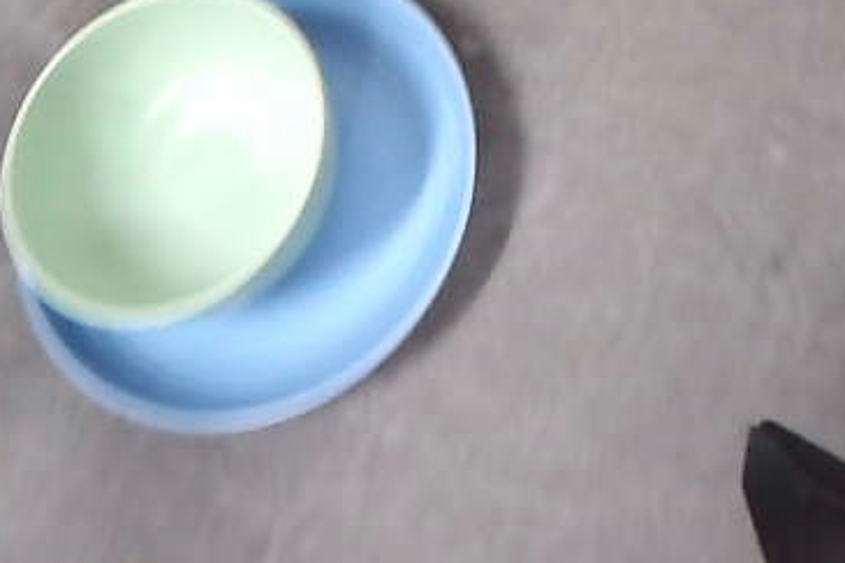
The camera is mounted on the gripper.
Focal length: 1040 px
Relative to the jaws, the side-to-side position of the blue plate at (258,362) is 4cm to the left.
The side-to-side move that centers the gripper on the bowl at (165,158) is 8cm to the left.
For the fingertips to be even with the blue plate at (258,362), the arm must advance 25cm.
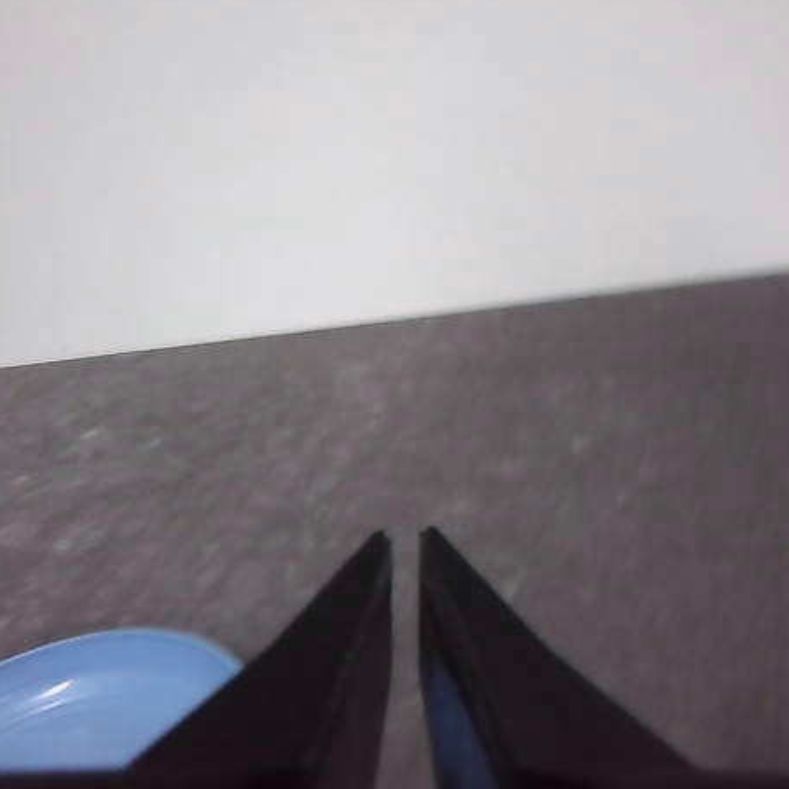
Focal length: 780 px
Relative to the jaws, the side-to-side position of the blue plate at (79,702) is 14cm to the left.
For the fingertips to be even with the blue plate at (79,702), the arm must advance 17cm.
